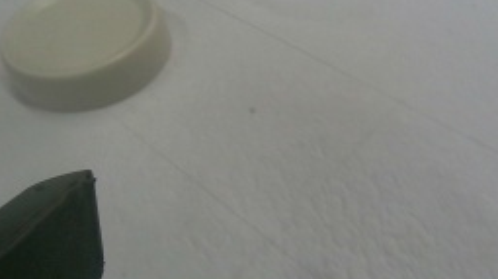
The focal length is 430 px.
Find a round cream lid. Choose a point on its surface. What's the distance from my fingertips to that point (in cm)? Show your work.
Where the fingertips would meet: at (304, 184), depth ≈ 11.2 cm
Round cream lid: at (86, 43), depth ≈ 20.9 cm
Ahead = object depth - fingertip depth = 20.9 - 11.2 = 9.7 cm
Right of the fingertips ≈ -10.0 cm
Down from the fingertips ≈ -6.4 cm
Straight-line distance = √(ahead² + right² + down²) = √(9.7² + (-10.0)² + (-6.4)²) = 15.3 cm
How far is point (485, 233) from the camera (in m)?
0.16
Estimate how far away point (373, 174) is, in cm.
18.0
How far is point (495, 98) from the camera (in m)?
0.20
